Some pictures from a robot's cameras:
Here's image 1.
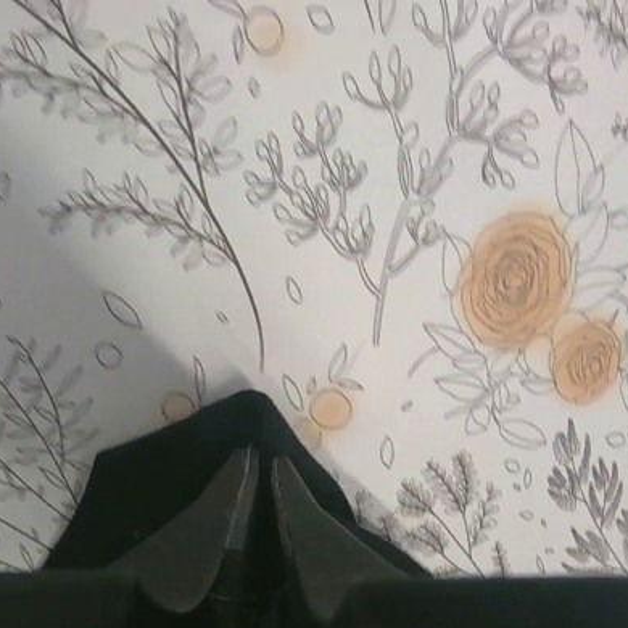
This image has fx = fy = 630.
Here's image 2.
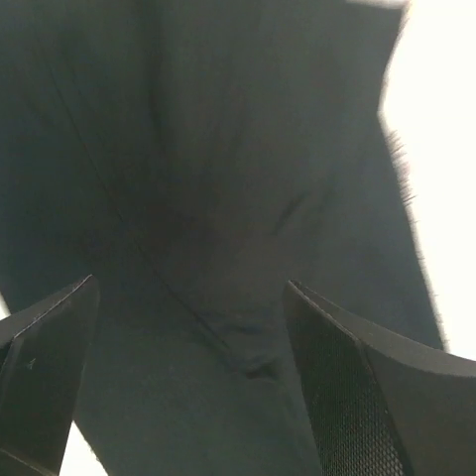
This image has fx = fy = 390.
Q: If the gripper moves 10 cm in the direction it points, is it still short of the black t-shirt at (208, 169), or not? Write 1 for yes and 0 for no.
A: 0
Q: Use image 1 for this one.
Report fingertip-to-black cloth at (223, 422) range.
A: approx. 2.0 cm
